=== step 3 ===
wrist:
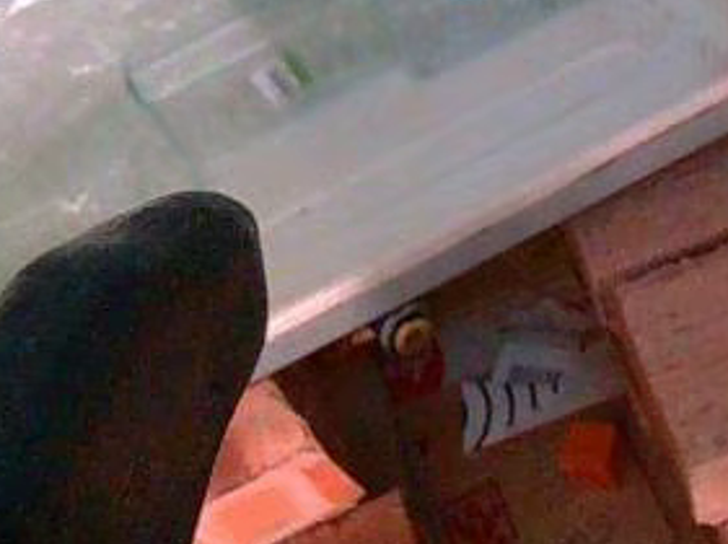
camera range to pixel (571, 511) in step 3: 58.4 centimetres
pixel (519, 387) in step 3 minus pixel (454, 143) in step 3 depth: 20.2 centimetres
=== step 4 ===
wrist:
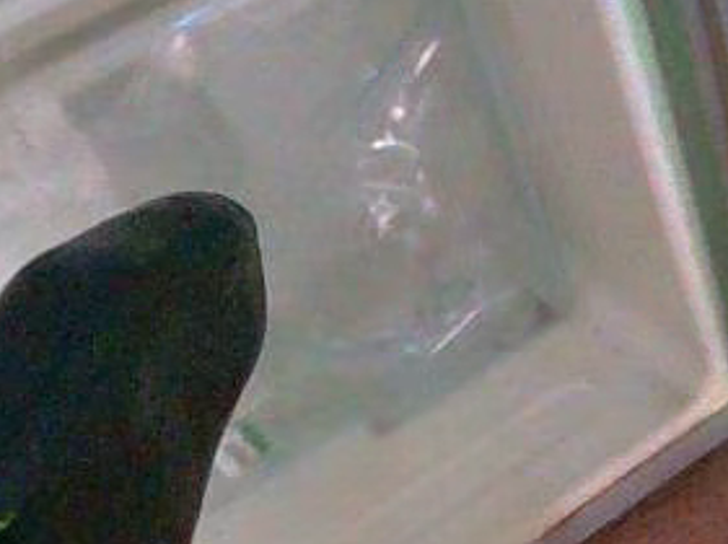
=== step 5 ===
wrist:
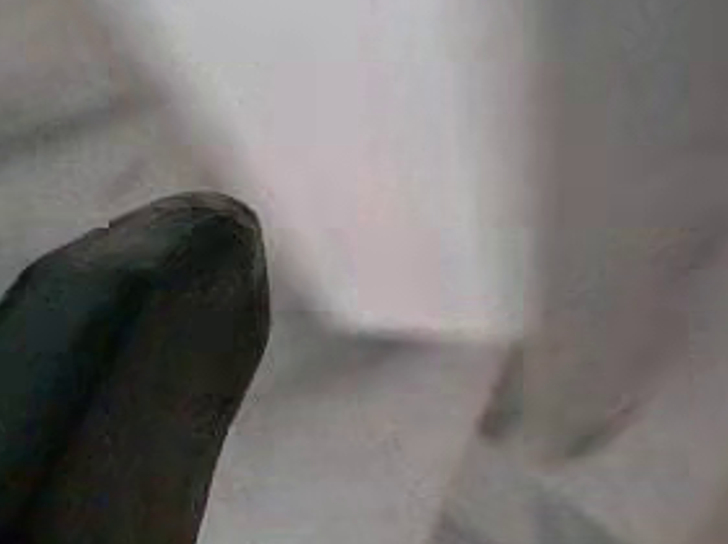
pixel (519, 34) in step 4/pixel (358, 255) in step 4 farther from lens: pixel (358, 255) in step 4
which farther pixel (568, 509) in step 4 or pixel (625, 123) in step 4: pixel (568, 509) in step 4
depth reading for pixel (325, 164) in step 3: 46.7 centimetres
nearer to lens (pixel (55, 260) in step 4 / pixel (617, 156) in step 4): pixel (55, 260) in step 4
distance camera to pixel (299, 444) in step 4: 49.2 centimetres
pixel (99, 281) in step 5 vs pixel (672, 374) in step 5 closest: pixel (99, 281) in step 5
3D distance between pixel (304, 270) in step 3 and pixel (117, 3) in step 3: 13.2 centimetres
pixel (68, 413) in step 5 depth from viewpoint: 6.8 centimetres
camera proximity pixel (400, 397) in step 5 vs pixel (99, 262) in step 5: pixel (99, 262) in step 5
